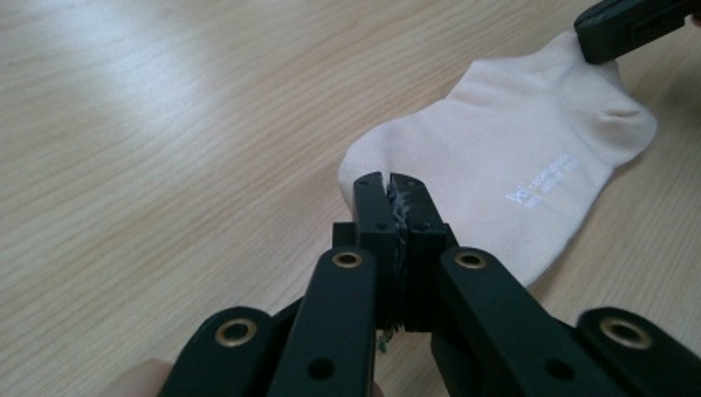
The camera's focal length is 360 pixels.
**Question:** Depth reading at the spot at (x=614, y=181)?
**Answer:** 17.8 cm

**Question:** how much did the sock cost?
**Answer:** i can't tell the price of the sock from a photo.

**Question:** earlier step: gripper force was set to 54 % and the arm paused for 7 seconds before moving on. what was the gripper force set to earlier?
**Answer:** the gripper force was set to 54 %.

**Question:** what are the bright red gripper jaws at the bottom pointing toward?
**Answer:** the gripper jaws are actually black, not red, and they point toward the sock.

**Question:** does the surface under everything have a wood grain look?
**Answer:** yes, it has a light wood grain pattern.

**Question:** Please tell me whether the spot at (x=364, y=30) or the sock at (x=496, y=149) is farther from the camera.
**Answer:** The spot at (x=364, y=30)

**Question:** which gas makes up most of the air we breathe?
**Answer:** nitrogen makes up most of the air, at about 78 percent.

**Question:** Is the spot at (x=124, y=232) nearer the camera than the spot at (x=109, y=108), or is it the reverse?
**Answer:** The spot at (x=124, y=232)

